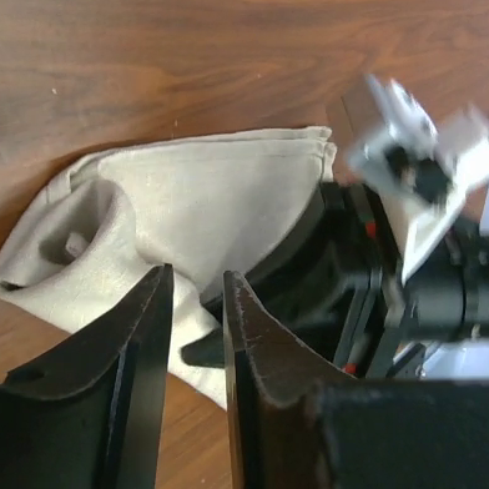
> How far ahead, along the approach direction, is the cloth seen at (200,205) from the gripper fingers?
9.8 cm
